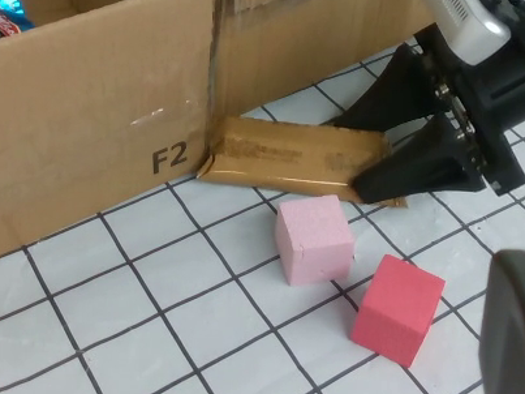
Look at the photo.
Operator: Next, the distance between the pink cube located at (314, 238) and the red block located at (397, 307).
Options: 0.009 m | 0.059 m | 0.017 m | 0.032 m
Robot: 0.059 m
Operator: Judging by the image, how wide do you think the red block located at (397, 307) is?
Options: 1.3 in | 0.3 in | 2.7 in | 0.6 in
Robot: 1.3 in
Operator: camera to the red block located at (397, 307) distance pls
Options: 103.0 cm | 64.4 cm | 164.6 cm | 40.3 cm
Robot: 40.3 cm
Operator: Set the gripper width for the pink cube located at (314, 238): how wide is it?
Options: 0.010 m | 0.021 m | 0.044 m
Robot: 0.044 m
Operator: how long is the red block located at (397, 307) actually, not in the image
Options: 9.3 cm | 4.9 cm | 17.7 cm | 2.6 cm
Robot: 4.9 cm
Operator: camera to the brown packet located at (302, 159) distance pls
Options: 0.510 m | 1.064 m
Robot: 0.510 m
